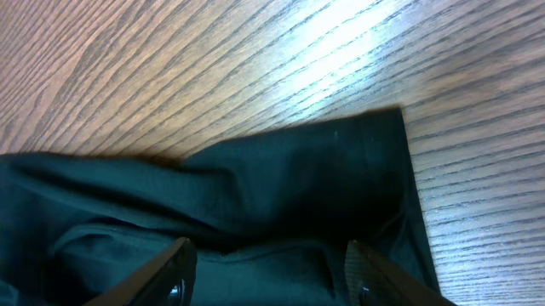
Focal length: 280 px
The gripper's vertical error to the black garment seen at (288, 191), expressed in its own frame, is 24 mm down.
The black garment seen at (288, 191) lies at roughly 174 mm from the camera.
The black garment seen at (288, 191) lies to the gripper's right.
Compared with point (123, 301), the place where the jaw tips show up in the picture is higher.
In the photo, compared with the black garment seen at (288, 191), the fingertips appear lower.
